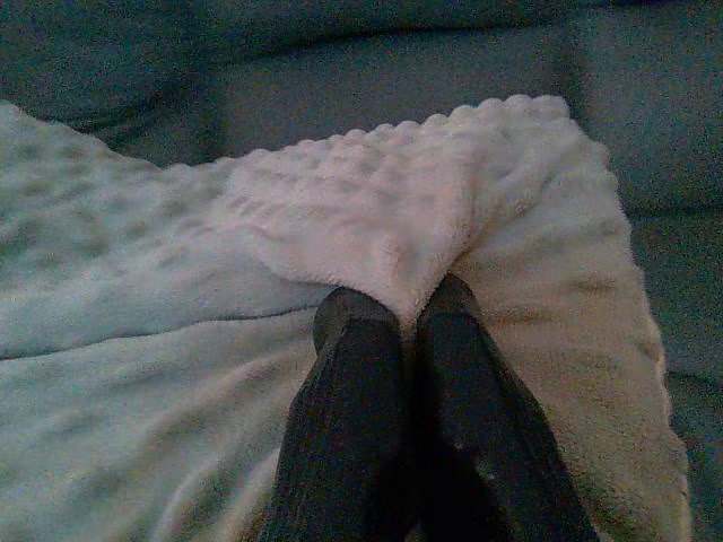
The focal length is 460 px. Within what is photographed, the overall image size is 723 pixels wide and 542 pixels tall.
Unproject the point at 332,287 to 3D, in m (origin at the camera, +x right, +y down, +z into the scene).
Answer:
(-0.007, 0.004, 0.100)

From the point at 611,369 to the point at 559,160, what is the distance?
7.8cm

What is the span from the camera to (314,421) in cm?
6.1

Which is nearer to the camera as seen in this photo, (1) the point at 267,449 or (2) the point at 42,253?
(1) the point at 267,449

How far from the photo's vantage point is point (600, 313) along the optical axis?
10.8cm

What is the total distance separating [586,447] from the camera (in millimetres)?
78

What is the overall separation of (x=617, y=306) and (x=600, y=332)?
12mm

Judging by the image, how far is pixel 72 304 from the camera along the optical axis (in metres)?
0.112

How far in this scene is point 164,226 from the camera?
154mm

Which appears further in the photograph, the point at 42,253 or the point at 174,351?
the point at 42,253

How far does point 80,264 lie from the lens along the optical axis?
0.136 meters

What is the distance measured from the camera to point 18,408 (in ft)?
0.319

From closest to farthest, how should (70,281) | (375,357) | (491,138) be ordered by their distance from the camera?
(375,357) → (70,281) → (491,138)

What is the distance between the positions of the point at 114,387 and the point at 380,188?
0.086 m

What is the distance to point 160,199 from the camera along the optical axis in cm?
16.7

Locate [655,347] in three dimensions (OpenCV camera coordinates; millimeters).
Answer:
(67, 18, 105)

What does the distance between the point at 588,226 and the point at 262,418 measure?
10.0 cm

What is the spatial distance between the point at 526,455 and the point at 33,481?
0.089 m

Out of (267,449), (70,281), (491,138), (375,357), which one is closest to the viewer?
(375,357)

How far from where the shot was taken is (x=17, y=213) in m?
0.150

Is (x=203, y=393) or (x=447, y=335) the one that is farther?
(x=203, y=393)

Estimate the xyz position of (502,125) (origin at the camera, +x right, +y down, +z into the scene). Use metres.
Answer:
(0.052, -0.053, 0.171)

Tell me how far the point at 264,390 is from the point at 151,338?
0.031 metres
